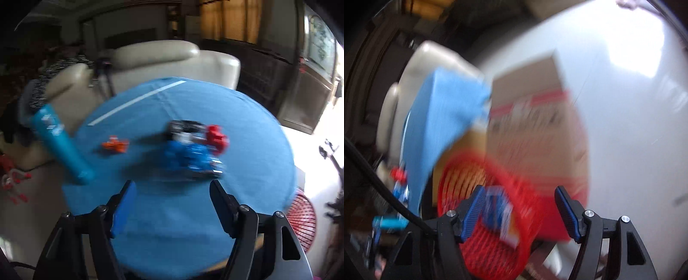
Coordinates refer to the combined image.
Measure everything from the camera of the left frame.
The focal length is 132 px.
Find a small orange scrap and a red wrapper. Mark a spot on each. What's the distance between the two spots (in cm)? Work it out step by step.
Small orange scrap: pixel (114, 145), depth ~ 35.5 cm
Red wrapper: pixel (217, 138), depth ~ 31.2 cm
Difference in the image plane ~ 27.6 cm
Depth difference = 35.5 - 31.2 = 4.3 cm
Distance = sqrt(difference in the image plane**2 + depth difference**2) = sqrt(27.6**2 + 4.3**2) = 27.9 cm
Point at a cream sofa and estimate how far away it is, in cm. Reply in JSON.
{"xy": [163, 60], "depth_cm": 63.1}
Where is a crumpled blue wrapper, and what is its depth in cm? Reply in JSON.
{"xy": [189, 157], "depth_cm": 27.2}
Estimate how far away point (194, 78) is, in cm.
76.0
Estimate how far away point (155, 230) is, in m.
0.22
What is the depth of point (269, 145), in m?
0.36
